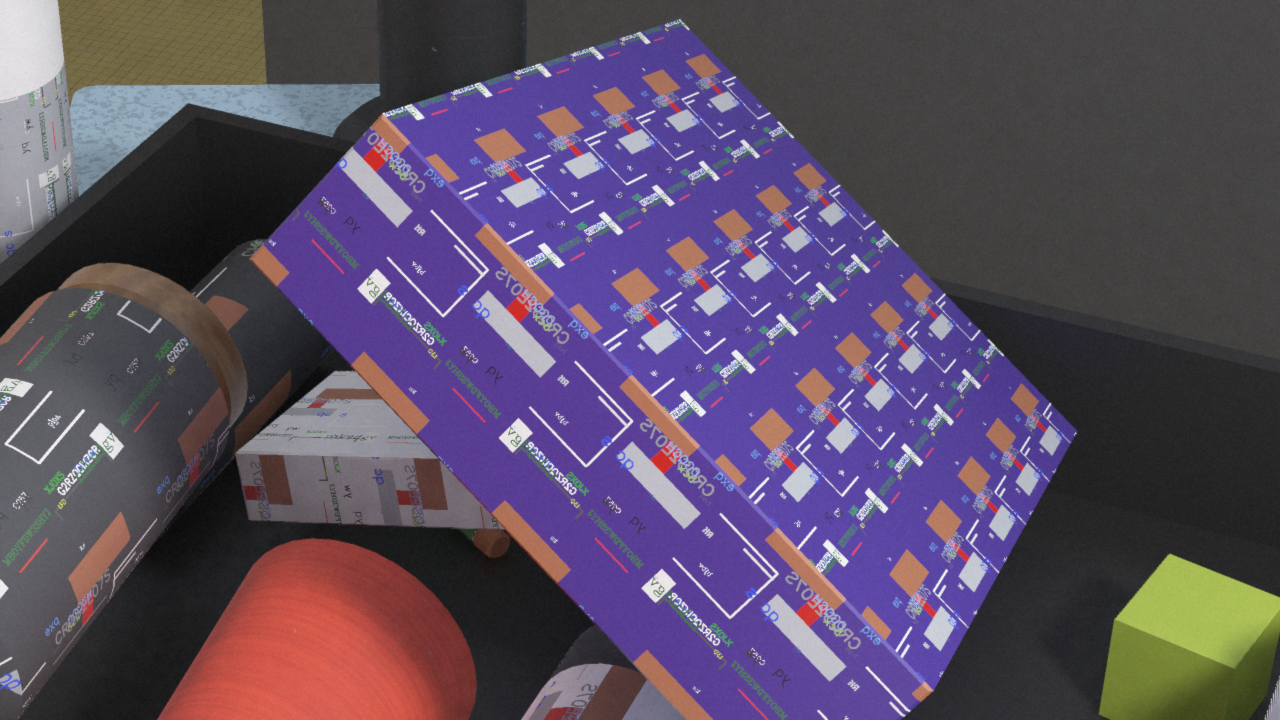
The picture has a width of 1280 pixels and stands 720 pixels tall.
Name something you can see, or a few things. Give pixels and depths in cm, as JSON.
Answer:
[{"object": "jar", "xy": [98, 450], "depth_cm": 79.4}]

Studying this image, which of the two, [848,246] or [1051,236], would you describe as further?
[1051,236]

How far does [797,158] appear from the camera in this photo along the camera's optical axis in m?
0.914

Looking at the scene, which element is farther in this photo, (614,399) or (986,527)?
(986,527)

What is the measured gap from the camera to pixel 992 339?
0.939 m

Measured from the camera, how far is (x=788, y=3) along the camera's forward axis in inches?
54.74

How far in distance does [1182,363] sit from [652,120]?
216 mm

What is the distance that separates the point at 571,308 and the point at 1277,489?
1.168 ft

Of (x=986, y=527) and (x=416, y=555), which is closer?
(x=986, y=527)

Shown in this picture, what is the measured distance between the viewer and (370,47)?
1.482 meters

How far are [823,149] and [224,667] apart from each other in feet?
2.401

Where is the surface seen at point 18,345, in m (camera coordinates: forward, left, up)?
(0.818, 0.191, 0.004)

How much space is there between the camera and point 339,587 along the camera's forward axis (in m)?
0.783

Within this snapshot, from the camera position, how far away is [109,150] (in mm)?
1154

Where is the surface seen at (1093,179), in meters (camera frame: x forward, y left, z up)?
(1.393, -0.237, 0.094)

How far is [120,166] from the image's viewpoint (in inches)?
39.18

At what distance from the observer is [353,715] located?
0.760 metres

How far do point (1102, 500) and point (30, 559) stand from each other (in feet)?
1.284
